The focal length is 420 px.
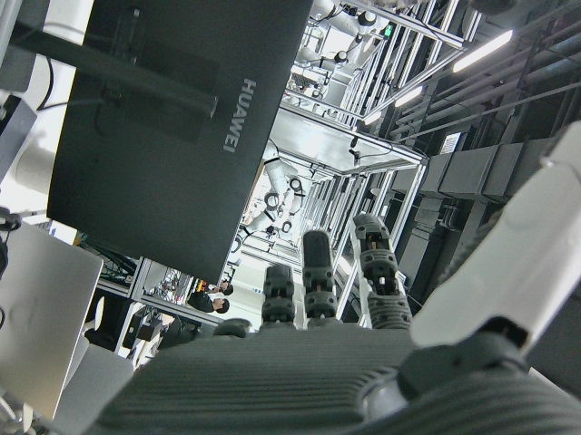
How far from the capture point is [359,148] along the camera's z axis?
7.460 feet

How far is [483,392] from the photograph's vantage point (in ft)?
0.265

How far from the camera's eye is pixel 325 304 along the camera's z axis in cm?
21.6

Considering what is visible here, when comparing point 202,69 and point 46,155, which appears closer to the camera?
point 202,69

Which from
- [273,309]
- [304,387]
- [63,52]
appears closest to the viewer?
[304,387]

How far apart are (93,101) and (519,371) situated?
0.669 metres

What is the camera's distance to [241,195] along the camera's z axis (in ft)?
2.148

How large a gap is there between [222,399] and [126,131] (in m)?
0.631

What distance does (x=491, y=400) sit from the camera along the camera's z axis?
8.0cm

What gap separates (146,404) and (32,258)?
2.716 feet

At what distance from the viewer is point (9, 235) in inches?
31.07

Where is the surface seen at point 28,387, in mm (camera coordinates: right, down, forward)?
(-494, 314, 786)

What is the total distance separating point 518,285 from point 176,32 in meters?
0.651

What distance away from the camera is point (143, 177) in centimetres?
66.7

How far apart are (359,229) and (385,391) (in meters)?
0.129

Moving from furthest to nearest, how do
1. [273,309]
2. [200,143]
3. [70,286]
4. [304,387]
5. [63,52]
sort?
[70,286], [200,143], [63,52], [273,309], [304,387]

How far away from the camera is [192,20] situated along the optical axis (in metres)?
0.625

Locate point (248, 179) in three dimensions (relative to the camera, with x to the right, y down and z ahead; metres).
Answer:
(-0.067, -0.063, 0.650)

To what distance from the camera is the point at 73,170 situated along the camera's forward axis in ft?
2.242

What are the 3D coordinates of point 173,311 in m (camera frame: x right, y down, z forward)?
(-0.610, 0.471, 2.180)

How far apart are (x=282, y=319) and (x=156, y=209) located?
52.5 centimetres

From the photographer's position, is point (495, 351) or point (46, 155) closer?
point (495, 351)

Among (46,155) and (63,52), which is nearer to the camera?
(63,52)
